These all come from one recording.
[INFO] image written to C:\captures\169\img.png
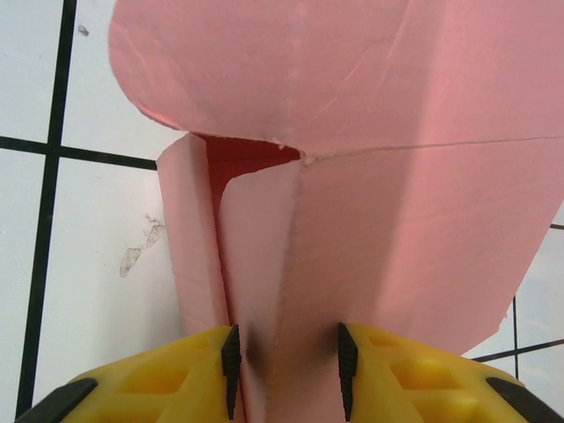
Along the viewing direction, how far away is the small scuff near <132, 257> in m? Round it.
about 0.13 m
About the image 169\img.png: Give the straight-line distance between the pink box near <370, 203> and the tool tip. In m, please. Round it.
about 0.04 m
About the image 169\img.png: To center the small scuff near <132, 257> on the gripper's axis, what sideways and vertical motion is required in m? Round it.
0.06 m to the left and 0.00 m up
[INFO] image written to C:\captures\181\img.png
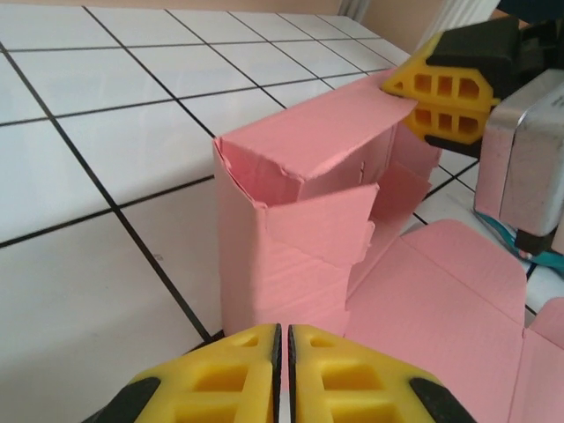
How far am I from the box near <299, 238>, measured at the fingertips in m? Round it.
about 0.03 m
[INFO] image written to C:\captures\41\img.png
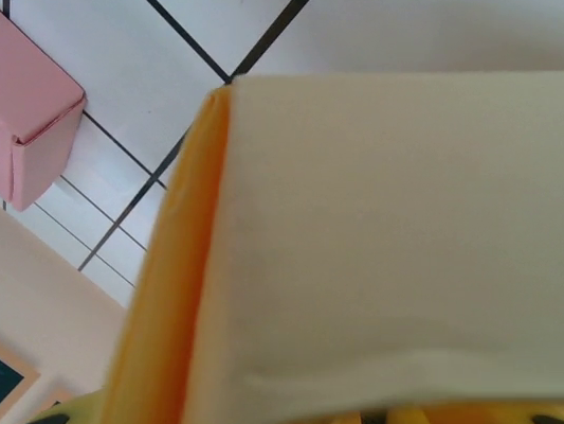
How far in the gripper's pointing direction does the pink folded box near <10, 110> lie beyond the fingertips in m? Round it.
about 0.12 m
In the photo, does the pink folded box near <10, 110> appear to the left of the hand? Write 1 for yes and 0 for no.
1
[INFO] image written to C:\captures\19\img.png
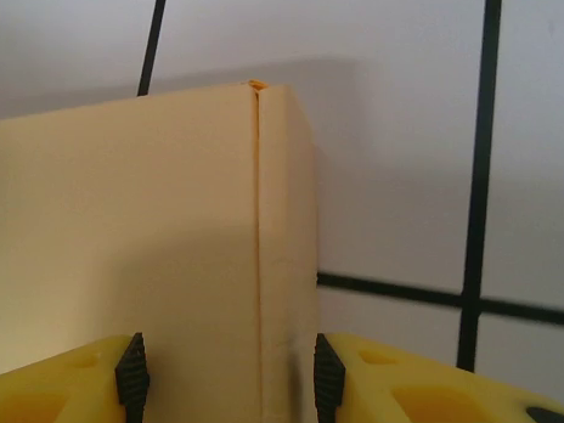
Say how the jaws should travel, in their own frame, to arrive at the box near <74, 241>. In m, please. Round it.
0.04 m to the left, 0.01 m up and 0.02 m forward
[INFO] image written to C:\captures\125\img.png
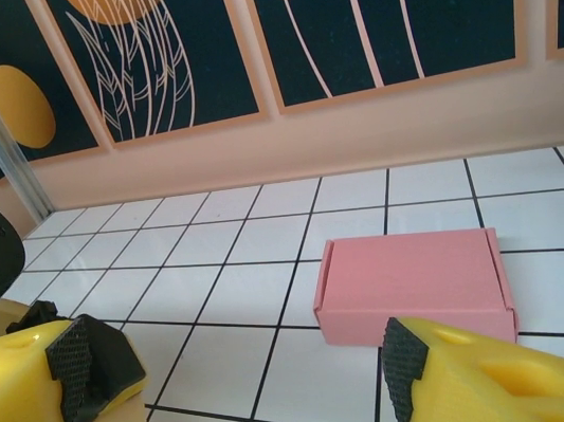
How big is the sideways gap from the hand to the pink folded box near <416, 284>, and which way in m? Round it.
0.16 m to the right
